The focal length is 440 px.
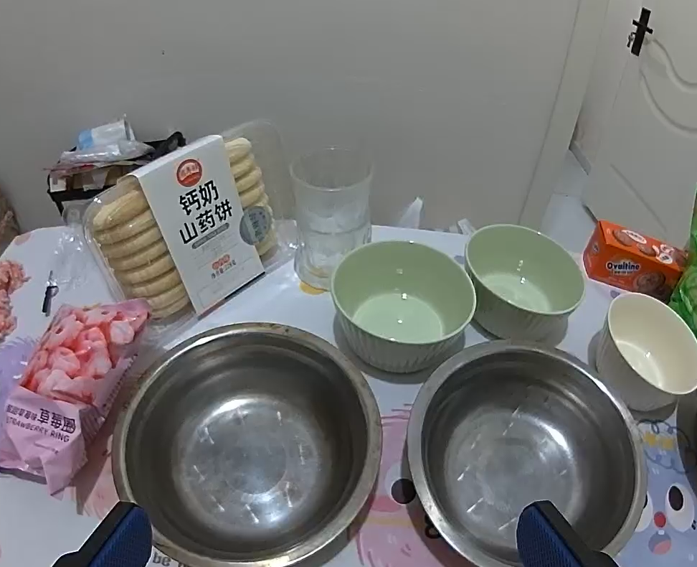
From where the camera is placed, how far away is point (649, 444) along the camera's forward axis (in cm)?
31.5

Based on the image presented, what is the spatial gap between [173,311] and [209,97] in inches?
30.01

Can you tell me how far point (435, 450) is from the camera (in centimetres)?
29.2

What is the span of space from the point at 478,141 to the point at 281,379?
87.2cm

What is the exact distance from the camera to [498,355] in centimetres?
32.4

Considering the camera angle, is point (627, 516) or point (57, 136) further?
point (57, 136)

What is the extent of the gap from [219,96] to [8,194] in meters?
0.84

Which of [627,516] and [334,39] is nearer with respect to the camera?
[627,516]

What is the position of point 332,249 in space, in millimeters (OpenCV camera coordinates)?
(-15, -31, 405)

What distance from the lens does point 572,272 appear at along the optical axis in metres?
0.39

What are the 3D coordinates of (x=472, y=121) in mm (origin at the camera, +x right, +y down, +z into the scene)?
(287, -390, 966)

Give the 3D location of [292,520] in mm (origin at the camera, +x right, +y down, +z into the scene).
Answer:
(-39, 162, 271)

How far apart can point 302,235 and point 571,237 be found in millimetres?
1655

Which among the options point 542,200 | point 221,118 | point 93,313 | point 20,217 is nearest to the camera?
point 93,313

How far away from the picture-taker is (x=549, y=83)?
0.87 metres

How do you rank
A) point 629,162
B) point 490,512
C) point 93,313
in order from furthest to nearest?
point 629,162, point 93,313, point 490,512

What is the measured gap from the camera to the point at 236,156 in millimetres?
391

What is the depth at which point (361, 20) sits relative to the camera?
826 mm

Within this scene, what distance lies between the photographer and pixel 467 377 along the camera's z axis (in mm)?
320

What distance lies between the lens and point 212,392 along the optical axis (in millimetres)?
327

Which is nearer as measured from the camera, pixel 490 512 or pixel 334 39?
pixel 490 512

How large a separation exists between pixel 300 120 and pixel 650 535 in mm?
1013

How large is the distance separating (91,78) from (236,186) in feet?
2.85
